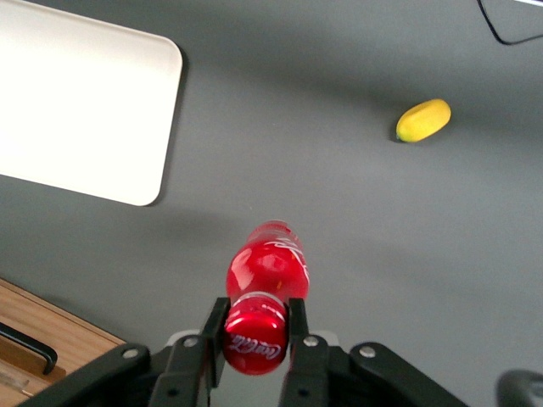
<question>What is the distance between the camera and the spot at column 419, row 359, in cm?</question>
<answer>61 cm from the camera.</answer>
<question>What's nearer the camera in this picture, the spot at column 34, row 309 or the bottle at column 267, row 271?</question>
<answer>The bottle at column 267, row 271 sits closer.</answer>
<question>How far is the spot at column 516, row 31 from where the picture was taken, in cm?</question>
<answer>About 50 cm from the camera.</answer>
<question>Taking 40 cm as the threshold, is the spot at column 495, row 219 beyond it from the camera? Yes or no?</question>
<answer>yes</answer>
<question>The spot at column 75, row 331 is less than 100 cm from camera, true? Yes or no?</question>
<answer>yes</answer>
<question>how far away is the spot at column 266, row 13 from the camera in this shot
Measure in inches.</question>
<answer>Close to 19 in.</answer>
